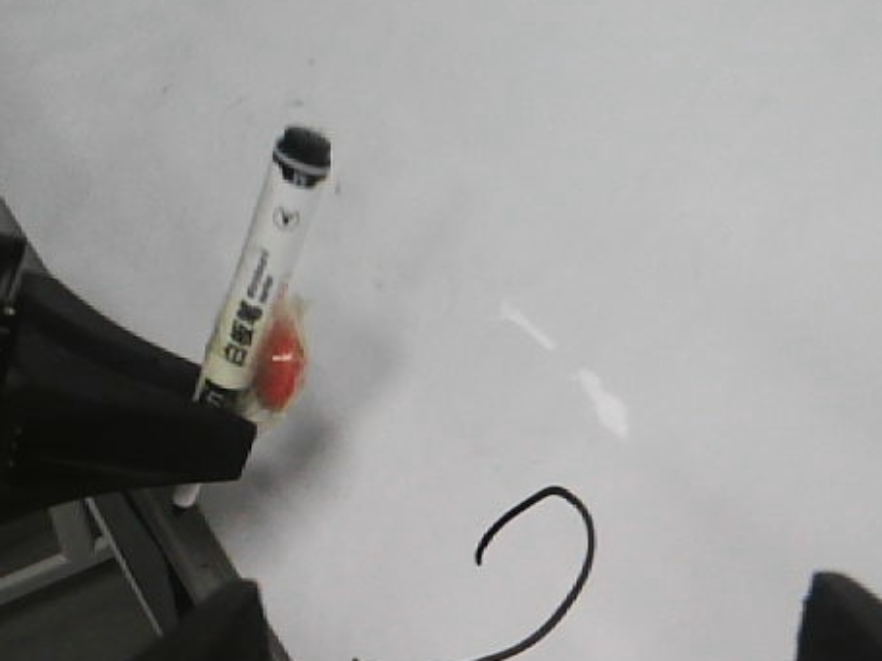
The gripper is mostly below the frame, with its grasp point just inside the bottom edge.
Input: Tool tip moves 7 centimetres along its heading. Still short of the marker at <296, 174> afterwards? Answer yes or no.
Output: yes
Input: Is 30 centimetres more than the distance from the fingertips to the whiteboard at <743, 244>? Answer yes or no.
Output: yes
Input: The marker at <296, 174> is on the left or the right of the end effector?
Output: left
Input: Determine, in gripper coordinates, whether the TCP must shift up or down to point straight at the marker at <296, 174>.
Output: up
